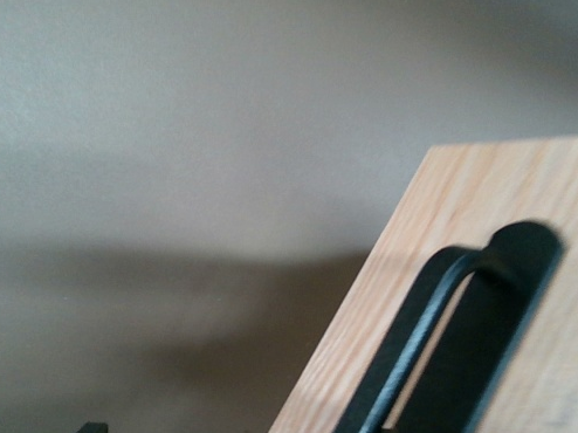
Q: left or right of the gripper, the handle @ (442, 351)? Use a full sentence.
A: Measured against the claw, the handle @ (442, 351) lies right.
Q: Along the direction of approach, how far does the handle @ (442, 351) lie ahead of the tips? Use a full sentence.
A: The forward offset of the handle @ (442, 351) from the gripper's fingertips along the gripper's axis is 0.7 cm.
Q: need the TCP aimed at the handle @ (442, 351), camera frame up or down? Use a full sentence.
A: The gripper, to aim squarely at the handle @ (442, 351), must move in the image up.
